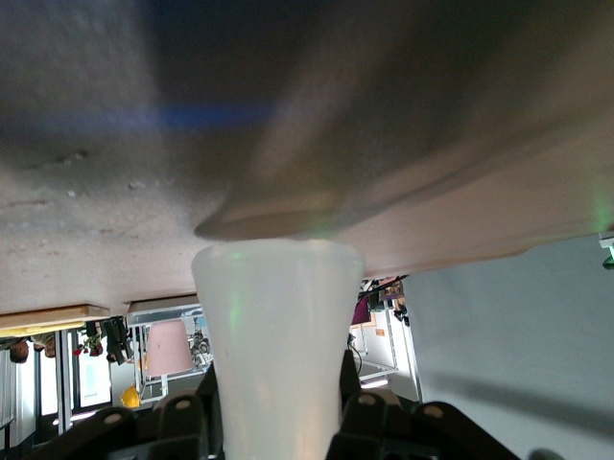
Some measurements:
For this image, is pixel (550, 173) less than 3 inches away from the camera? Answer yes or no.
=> No.
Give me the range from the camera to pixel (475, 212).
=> About 6.6 inches from the camera.
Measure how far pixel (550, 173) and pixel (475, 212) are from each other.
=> Best guess: 2.0 inches.
